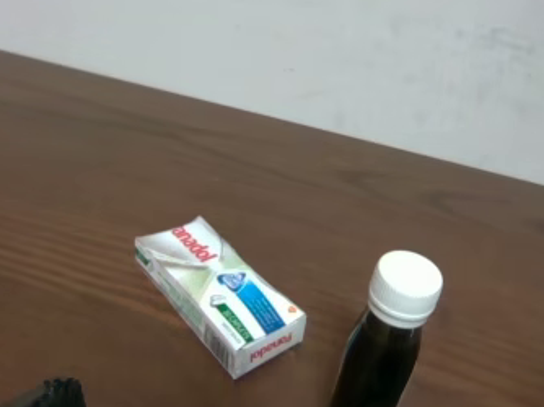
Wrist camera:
[request] If a tool must reach the white cap at (408, 275) from the side facing the smooth white Panadol packet at (245, 319), is that left or right, from the camera's view?
[reply] left
[request] A person facing the same way as the camera: which side of the white cap at (408, 275) is the smooth white Panadol packet at (245, 319) on for them, left or right?
[reply] left
